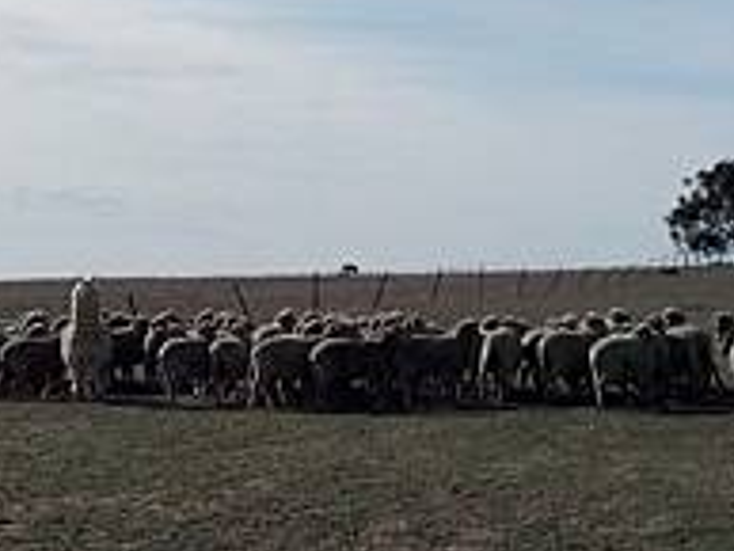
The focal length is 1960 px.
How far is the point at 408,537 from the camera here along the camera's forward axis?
15.7m

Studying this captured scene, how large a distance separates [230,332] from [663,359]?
784 cm

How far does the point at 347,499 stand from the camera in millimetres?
17970

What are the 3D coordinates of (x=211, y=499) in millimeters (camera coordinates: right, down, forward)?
(-1430, 2058, 18104)

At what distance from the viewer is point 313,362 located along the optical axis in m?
28.3

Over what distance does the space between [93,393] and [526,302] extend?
36.5m

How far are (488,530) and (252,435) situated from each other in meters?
8.57

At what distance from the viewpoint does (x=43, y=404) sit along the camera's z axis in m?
29.0

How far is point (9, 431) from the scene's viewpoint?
24.9m

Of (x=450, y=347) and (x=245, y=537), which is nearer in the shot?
(x=245, y=537)

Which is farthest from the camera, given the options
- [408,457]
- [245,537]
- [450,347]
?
[450,347]

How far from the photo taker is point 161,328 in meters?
34.0

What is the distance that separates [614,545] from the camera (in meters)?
15.1

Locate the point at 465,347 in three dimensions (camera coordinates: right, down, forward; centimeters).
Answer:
(154, 112, 3052)

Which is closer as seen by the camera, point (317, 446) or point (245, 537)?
point (245, 537)

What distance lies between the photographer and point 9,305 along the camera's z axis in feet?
232

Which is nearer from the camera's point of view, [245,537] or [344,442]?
[245,537]

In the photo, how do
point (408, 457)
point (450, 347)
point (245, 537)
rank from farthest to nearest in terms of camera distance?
point (450, 347) > point (408, 457) > point (245, 537)

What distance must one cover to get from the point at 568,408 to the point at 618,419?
2.14 m

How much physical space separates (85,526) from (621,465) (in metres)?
6.14

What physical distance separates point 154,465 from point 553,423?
6197 mm

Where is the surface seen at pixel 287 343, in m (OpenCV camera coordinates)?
(-1.18, 1.01, 29.11)

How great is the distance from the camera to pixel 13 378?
103 feet
